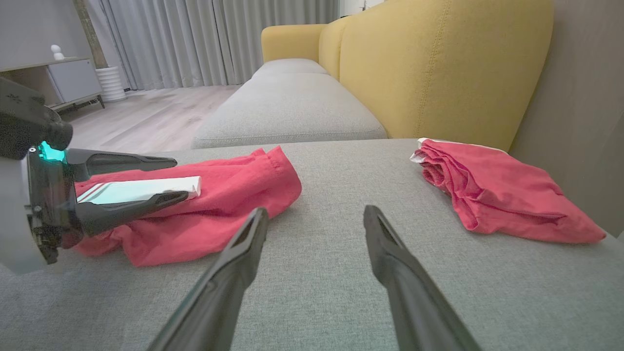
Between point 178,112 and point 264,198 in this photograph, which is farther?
point 178,112

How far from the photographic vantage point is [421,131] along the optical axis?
1.963ft

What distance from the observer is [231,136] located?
616 millimetres

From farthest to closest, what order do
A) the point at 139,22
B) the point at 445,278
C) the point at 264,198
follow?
1. the point at 139,22
2. the point at 264,198
3. the point at 445,278

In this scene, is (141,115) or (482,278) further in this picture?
(141,115)

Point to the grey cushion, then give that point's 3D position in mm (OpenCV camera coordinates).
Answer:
[341,282], at (24, 72, 196)

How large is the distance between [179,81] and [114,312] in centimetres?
393.0

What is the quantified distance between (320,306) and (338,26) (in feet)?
5.927

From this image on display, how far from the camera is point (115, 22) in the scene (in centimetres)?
287.6

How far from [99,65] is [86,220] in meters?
3.557

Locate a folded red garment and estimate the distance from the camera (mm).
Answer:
(502, 190), 240 mm

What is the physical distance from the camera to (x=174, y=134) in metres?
1.651

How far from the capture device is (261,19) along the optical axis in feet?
9.873

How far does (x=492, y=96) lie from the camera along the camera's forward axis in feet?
1.788

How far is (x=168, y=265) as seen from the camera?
0.207 m

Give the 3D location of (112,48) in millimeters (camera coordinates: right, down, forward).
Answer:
(-2580, -1893, 2962)

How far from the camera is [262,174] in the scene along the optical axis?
9.04 inches

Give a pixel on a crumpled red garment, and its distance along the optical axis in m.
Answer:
(234, 194), 0.229 m

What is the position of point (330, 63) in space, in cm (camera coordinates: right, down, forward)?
(12.7, -93.5, 170.0)

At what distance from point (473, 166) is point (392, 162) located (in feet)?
0.408
